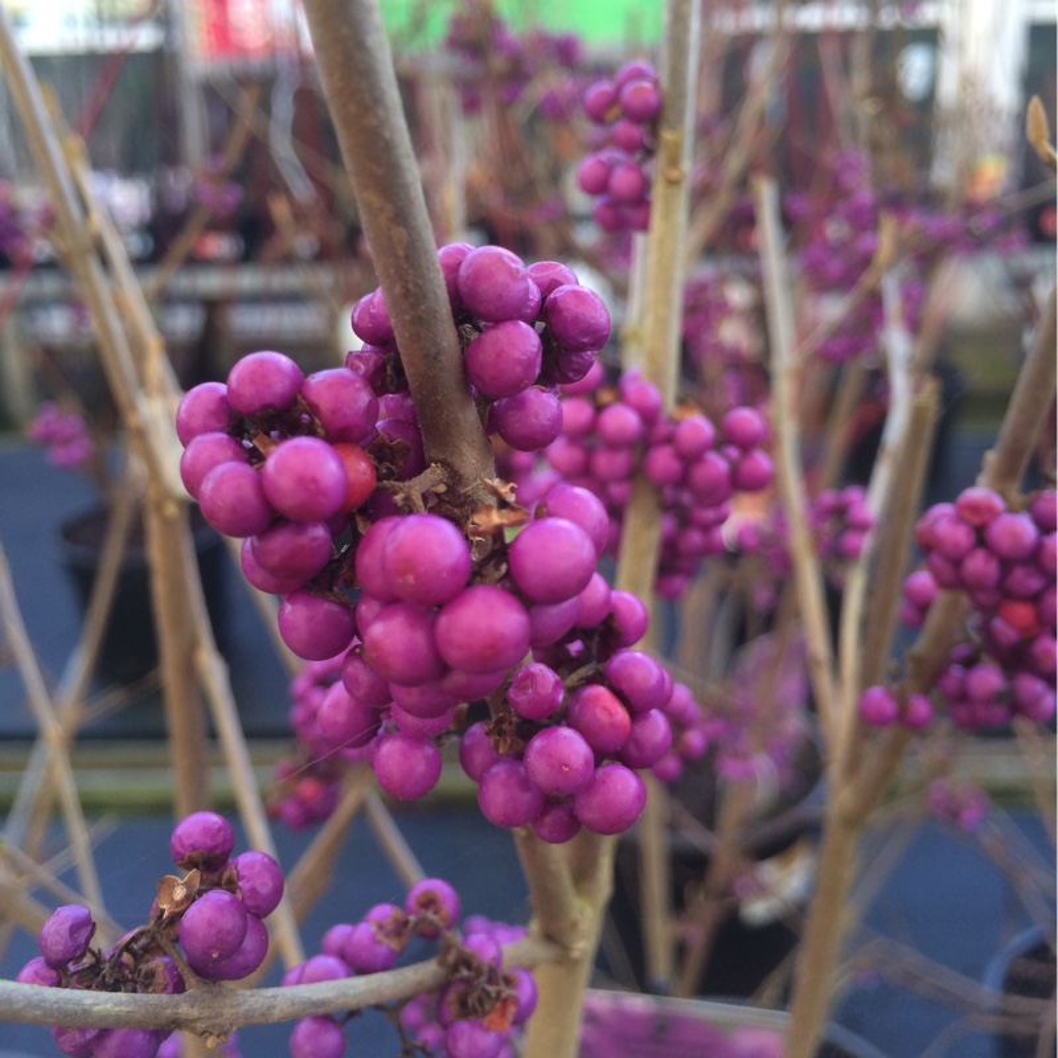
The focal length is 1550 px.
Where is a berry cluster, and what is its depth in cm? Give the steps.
Position in the image: (370, 430)
Edges: (228, 533), (573, 279)
Span in the image = √((573 − 228)² + (533 − 279)²) = 428 px
True span ≈ 2.2 cm
Depth = focal length × true span / span in the image = 1550 × 2.2 / 428 = 8.0 cm
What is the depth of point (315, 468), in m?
0.076
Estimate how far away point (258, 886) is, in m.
0.087
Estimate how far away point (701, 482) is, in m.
0.117
